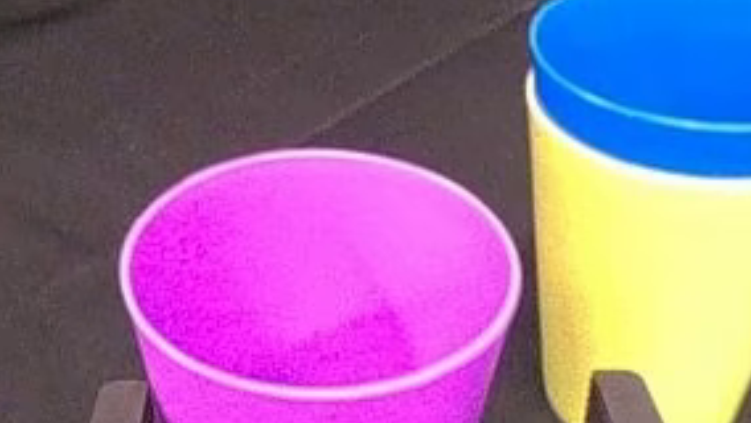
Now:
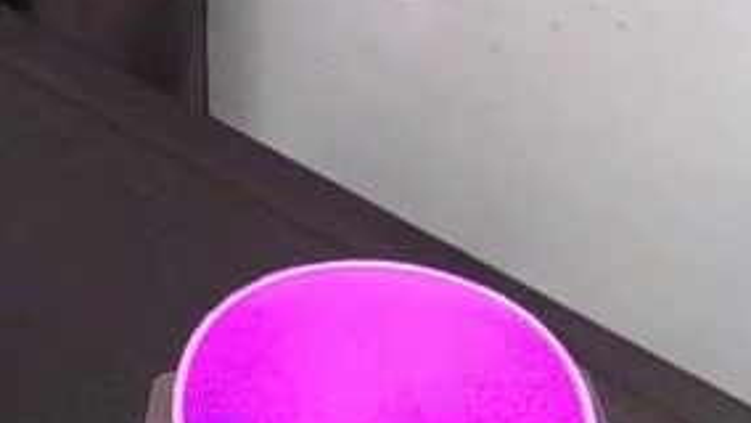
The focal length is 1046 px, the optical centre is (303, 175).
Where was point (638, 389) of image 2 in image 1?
out of view
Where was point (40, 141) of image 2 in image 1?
out of view
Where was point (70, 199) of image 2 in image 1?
out of view
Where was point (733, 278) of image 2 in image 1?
out of view
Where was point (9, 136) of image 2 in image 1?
out of view
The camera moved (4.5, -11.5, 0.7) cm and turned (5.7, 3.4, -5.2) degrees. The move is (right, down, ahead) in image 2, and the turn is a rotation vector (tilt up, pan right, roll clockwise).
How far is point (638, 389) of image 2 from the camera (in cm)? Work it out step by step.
In image 1: out of view, so can't triangulate
Depth ≈ 45.0 cm
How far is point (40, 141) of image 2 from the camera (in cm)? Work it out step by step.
In image 1: out of view, so can't triangulate
Depth ≈ 62.4 cm
